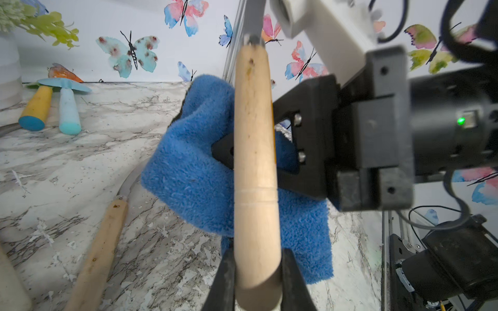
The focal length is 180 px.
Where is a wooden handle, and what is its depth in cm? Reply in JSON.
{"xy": [85, 299], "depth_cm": 15.4}
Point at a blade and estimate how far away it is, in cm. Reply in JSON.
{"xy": [133, 176], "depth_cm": 27.3}
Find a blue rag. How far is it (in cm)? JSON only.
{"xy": [184, 175], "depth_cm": 9.9}
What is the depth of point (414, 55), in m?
0.443
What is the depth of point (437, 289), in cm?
26.8
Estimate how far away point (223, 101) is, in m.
0.124
